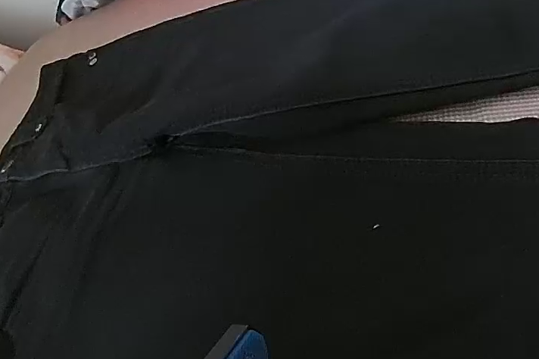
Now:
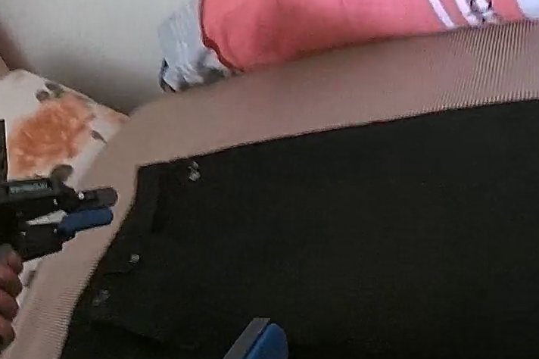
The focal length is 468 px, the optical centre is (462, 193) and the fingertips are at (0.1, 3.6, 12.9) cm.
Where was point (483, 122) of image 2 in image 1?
out of view
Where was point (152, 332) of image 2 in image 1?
[52, 171]
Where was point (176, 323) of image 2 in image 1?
[71, 161]
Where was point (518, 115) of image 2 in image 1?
out of view
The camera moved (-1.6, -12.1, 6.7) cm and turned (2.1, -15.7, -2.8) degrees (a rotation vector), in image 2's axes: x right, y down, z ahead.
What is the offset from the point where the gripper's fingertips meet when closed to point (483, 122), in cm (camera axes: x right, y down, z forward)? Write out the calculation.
Same point in image 1: out of view, so can't triangulate
Depth: about 32.2 cm
Right of the camera = (x - centre x) * depth / focal length = (483 - 462) * 32.2 / 468 = 1.4 cm
Down from the camera = (y - centre y) * depth / focal length = (122 - 193) * 32.2 / 468 = -4.9 cm
From the fingertips = (right, down, depth) - fingertips = (1.4, -4.9, 32.2) - (0.1, 3.6, 12.9) = (1.3, -8.5, 19.3) cm
Between the fingers? no
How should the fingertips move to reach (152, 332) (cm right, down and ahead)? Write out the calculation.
Same point in image 1: (52, 171)
Lens distortion: too large to triangulate
Depth: about 26.9 cm
Right of the camera: about -22.0 cm
Down from the camera: about 9.9 cm
From the fingertips = (right, down, depth) - fingertips = (-22.0, 9.9, 26.9) - (0.1, 3.6, 12.9) = (-22.1, 6.3, 14.0) cm
Between the fingers? no
